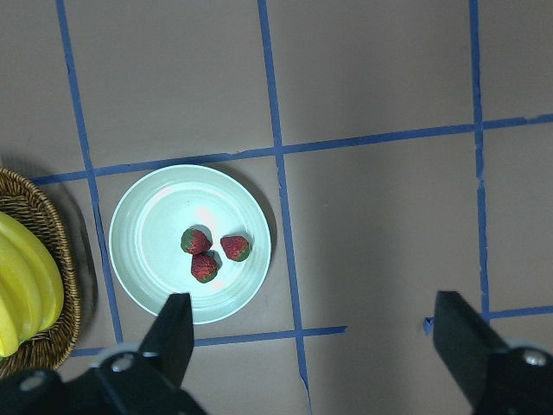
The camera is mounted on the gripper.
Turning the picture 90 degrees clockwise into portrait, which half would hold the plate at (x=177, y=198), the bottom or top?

top

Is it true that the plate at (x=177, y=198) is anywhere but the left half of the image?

no

